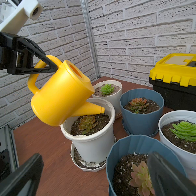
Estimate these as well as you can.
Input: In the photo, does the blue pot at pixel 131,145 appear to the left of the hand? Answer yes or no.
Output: No
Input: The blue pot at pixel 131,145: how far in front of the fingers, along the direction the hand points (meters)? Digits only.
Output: 0.130
